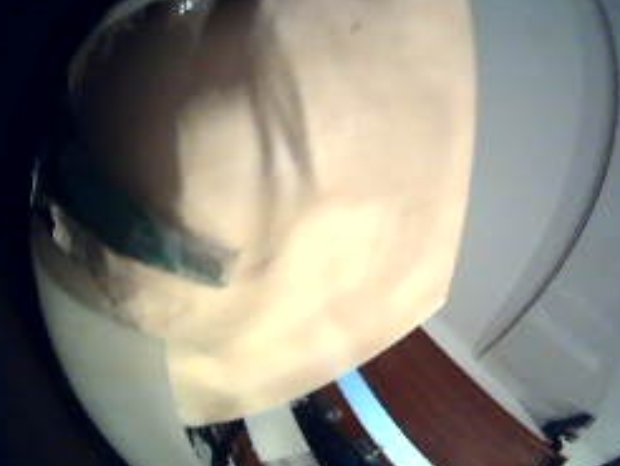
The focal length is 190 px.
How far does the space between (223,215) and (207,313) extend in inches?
2.47

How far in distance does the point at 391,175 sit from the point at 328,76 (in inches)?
2.39

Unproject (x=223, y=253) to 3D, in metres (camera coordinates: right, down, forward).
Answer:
(-0.042, 0.010, 0.091)

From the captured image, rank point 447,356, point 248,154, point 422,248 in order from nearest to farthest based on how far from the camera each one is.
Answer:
1. point 248,154
2. point 422,248
3. point 447,356

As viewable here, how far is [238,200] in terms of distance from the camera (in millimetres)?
81

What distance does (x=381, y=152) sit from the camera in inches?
3.43

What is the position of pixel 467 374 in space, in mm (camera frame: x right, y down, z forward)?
(962, 1015, 794)

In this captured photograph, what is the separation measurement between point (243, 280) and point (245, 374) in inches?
4.44

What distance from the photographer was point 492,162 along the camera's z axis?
36.3 cm

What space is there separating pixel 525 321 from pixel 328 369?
866 millimetres

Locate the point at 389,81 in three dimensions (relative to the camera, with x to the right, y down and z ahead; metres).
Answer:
(0.033, -0.073, 0.068)

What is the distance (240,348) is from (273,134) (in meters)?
0.140

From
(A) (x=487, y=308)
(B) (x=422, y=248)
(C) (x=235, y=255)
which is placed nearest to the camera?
(C) (x=235, y=255)

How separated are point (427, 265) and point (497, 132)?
0.525 metres

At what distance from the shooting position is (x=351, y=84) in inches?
2.63

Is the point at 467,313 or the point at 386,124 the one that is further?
the point at 467,313

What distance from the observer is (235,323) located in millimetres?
115

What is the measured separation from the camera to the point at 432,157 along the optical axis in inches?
3.83

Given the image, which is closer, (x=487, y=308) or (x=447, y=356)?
(x=487, y=308)

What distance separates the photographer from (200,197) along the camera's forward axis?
2.98 inches

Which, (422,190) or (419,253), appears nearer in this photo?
(422,190)

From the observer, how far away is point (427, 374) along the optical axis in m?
0.980

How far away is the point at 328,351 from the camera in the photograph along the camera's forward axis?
171 millimetres
